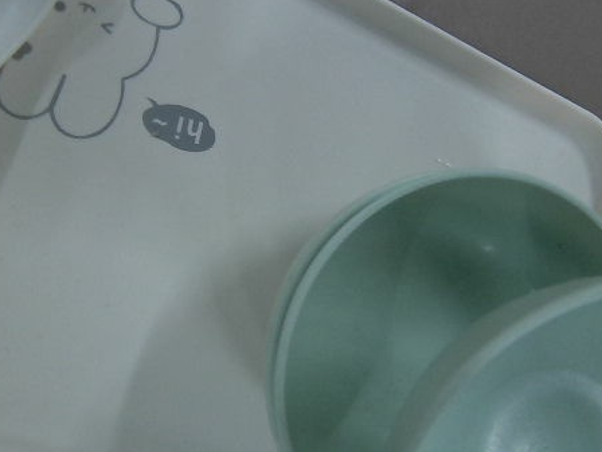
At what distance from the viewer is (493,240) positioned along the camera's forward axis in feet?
0.82

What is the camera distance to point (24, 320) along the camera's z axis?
9.16 inches

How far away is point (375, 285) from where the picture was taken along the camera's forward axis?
24.9 cm

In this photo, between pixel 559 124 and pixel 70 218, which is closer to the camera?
pixel 70 218

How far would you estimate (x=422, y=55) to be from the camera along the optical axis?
0.893ft

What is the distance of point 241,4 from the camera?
0.25 metres

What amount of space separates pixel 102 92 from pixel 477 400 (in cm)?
17.1

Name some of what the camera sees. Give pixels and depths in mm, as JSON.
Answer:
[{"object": "held bowl", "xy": [586, 424], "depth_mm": 199}]

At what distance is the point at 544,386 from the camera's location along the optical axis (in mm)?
195

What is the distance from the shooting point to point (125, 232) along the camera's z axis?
0.791 ft

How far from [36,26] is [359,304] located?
155 millimetres

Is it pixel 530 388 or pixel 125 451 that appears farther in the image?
pixel 125 451

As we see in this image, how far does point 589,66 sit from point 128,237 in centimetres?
23.2

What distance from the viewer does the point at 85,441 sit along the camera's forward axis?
0.24 metres

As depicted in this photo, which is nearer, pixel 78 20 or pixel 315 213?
pixel 78 20

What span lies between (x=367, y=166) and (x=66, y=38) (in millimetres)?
128

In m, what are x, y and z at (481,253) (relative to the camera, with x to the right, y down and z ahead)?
(0.074, 0.011, 0.252)

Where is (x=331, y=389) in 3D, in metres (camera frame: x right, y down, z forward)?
(0.012, 0.063, 0.243)
